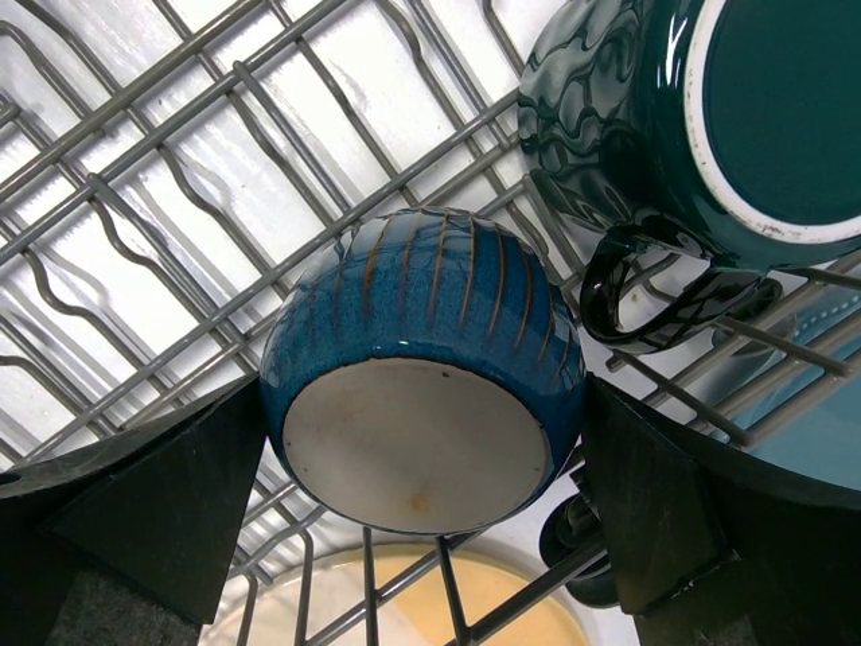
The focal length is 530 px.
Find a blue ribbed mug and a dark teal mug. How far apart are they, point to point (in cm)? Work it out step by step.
Blue ribbed mug: at (424, 350), depth ~ 10.6 cm
Dark teal mug: at (673, 121), depth ~ 10.2 cm
Difference across the image ~ 6.6 cm
Depth difference = 10.6 - 10.2 = 0.4 cm
Total distance = sqrt(difference across the image**2 + depth difference**2) = sqrt(6.6**2 + 0.4**2) = 6.6 cm
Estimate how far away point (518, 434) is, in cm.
11.7
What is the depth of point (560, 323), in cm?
12.2
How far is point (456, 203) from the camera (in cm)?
19.5
